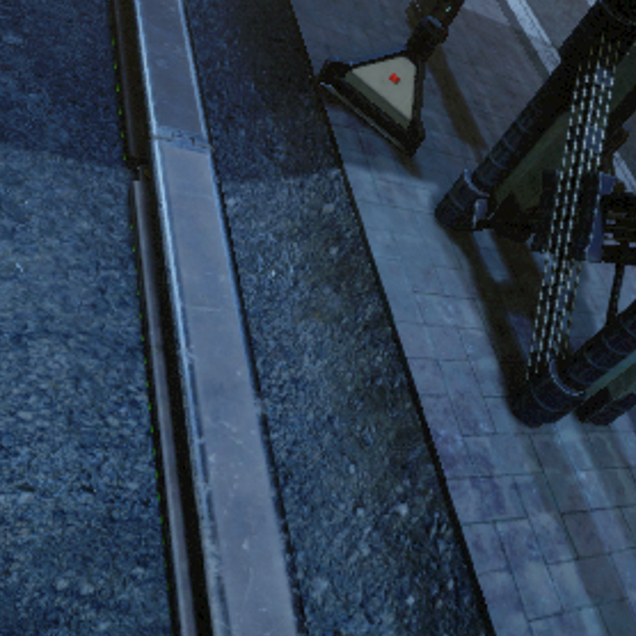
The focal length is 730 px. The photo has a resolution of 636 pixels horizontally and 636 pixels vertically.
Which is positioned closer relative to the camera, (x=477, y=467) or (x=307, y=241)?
(x=477, y=467)

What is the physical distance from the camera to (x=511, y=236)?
8853 mm

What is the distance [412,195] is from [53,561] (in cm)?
530

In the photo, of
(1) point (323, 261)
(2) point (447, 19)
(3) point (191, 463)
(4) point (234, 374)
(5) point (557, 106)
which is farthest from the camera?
(2) point (447, 19)

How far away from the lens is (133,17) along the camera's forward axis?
899cm

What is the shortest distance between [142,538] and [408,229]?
419 centimetres

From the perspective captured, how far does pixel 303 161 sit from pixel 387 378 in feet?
10.3

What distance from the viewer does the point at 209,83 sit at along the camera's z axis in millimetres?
9826

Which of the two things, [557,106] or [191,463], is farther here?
[557,106]

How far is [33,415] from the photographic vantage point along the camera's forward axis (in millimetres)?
6386

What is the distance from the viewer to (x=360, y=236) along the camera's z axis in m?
7.93

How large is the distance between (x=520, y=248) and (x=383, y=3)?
5.02 m

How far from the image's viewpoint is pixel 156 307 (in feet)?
23.8

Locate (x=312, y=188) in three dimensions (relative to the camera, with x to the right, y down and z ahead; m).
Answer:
(-0.01, -1.52, 8.58)

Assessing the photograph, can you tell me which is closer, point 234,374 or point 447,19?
point 234,374

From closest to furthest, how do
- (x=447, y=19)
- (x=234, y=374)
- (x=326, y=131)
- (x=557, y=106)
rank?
(x=234, y=374)
(x=557, y=106)
(x=326, y=131)
(x=447, y=19)

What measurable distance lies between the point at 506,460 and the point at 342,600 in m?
1.93

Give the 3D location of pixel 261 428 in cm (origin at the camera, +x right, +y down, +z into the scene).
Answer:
(-42, 92, 630)

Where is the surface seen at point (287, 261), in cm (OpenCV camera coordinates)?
(-28, -63, 818)

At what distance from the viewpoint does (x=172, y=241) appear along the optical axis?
7.12 m

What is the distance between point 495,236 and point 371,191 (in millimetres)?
1746

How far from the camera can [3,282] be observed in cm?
700

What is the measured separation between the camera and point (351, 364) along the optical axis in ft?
24.1
